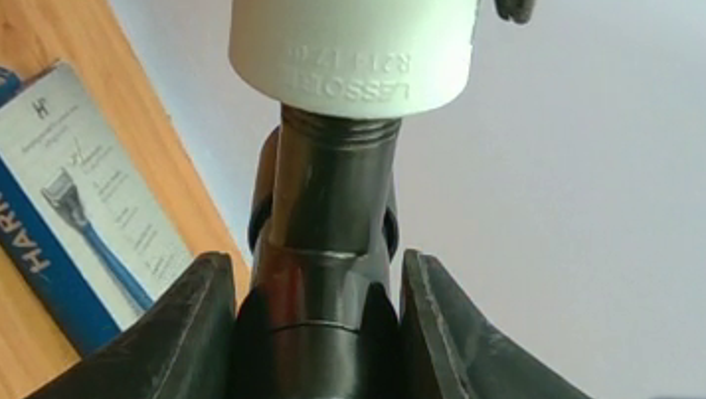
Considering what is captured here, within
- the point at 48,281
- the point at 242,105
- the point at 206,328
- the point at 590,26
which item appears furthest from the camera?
the point at 242,105

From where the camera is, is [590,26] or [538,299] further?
[538,299]

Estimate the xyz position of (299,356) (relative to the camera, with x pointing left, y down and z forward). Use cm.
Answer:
(0.8, 2.2, 11.8)

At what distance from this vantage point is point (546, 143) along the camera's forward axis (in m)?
0.684

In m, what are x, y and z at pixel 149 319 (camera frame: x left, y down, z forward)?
(0.026, 0.015, 0.107)

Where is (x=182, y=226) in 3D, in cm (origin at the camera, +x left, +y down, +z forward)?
(13.0, 2.0, 64.2)

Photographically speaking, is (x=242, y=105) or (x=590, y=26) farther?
(x=242, y=105)

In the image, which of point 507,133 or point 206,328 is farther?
point 507,133

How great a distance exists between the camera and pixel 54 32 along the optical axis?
57.7cm

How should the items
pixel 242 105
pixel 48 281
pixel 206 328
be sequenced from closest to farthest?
1. pixel 206 328
2. pixel 48 281
3. pixel 242 105

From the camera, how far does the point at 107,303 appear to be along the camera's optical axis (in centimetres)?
45.9

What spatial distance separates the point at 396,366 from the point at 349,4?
0.164 ft

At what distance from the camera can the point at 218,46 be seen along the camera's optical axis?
69.3 centimetres

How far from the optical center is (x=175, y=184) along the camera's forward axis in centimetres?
66.0

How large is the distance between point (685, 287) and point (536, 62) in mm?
222

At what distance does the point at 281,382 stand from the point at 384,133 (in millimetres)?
39

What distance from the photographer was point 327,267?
125 mm

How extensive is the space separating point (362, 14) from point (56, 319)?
392mm

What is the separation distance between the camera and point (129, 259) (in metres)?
0.497

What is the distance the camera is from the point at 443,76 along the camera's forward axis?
0.123 meters

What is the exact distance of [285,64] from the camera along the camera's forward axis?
0.391 ft

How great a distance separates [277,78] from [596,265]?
0.628 meters

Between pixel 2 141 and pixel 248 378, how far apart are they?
1.157 ft
